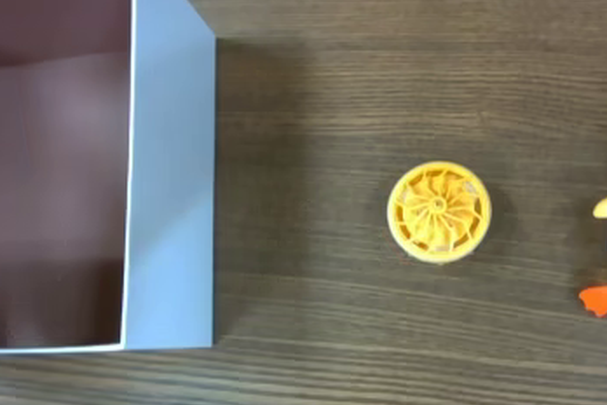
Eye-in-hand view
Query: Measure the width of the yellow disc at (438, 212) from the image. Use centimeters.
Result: 5 cm.
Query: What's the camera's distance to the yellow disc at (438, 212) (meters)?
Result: 0.28 m.
